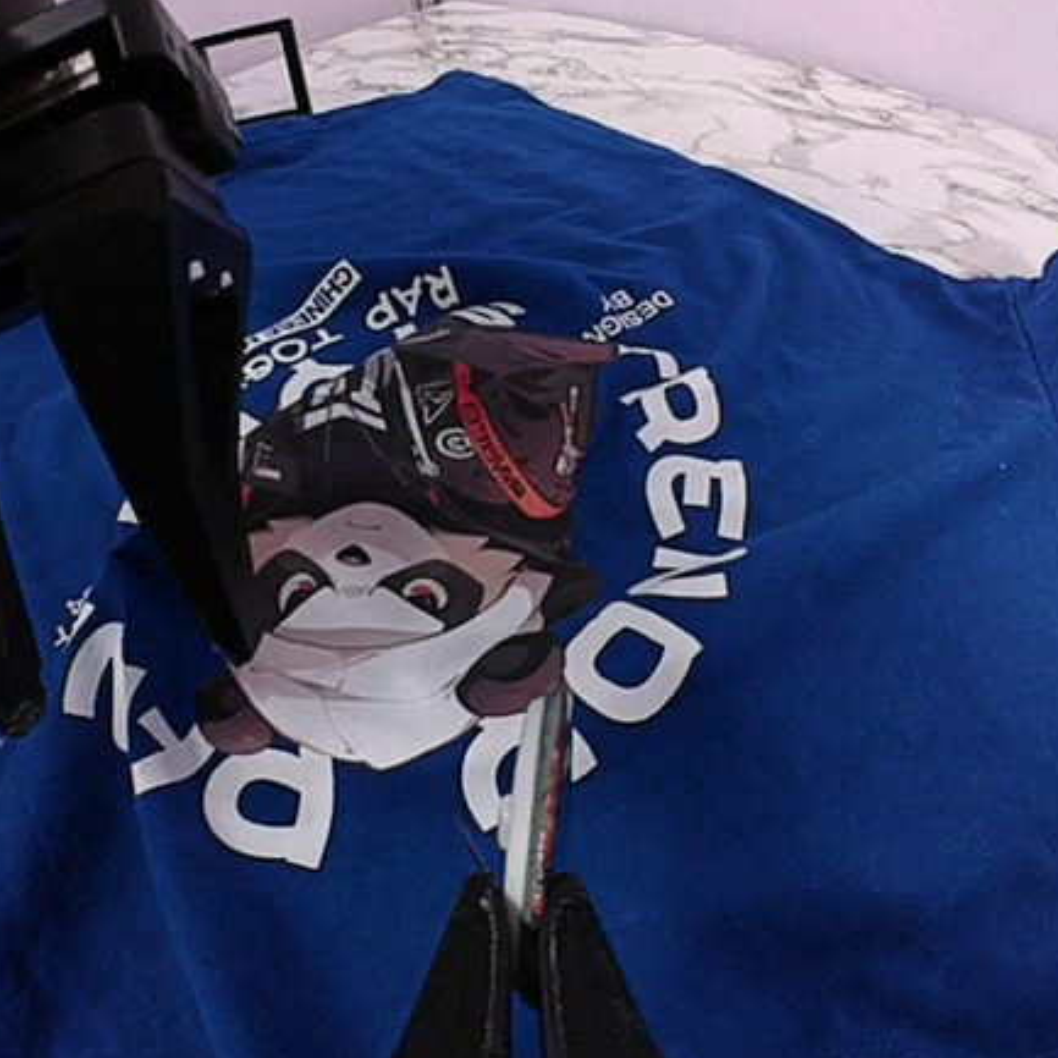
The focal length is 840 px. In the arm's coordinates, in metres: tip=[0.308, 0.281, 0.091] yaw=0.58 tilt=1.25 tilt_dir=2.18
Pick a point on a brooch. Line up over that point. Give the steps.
Brooch: at (536, 805)
Spot straight below the gripper: (521, 907)
Gap right in the image ~ 0.004 m
Gap up in the image ~ 0.006 m
Image right, in the arm's axes = (cos(yaw), sin(yaw)) = (cos(0.58), sin(0.58)) = (0.836, 0.548)
Image up, in the arm's axes = (-sin(yaw), cos(yaw)) = (-0.548, 0.836)
Move = gap right * image right + gap up * image up = 0.004 * (0.836, 0.548) + 0.006 * (-0.548, 0.836) = (0.000, 0.007) m
Goal = tip + move = (0.308, 0.281) + (0.000, 0.007) = (0.308, 0.288) m
Length of the move = sqrt(0.000**2 + 0.007**2) = 0.007 m
Lined up to begin with (within 0.02 m)? 0.007 < 0.02, so yes
